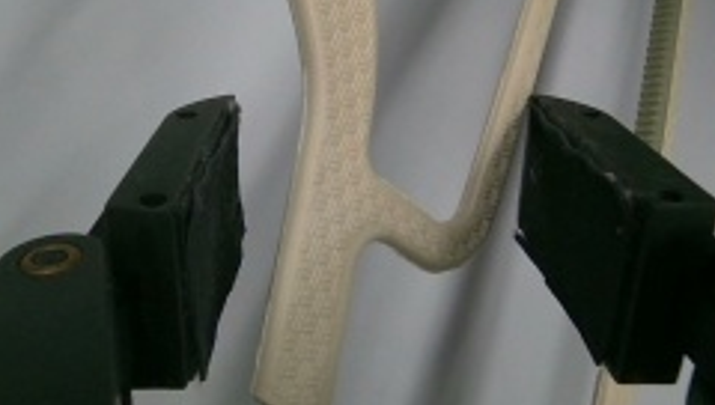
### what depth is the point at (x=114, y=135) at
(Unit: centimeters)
About 14.9 cm from the camera.

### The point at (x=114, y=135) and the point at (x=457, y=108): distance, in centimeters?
I get 9.0 cm.

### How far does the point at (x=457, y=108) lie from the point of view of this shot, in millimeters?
That's 179 mm.

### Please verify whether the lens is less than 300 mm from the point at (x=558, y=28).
Yep

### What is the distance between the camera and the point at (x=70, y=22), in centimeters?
Its depth is about 15.1 cm.

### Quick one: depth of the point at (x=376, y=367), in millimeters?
It's about 156 mm away.

